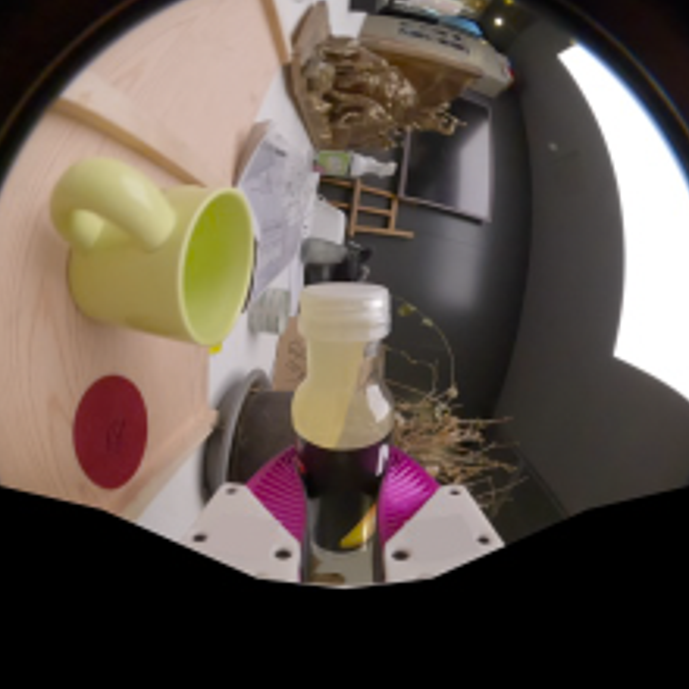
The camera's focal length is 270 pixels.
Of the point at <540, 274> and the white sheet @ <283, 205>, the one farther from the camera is the point at <540, 274>.
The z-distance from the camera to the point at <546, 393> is 190 cm.
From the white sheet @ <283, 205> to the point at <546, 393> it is 248 cm.
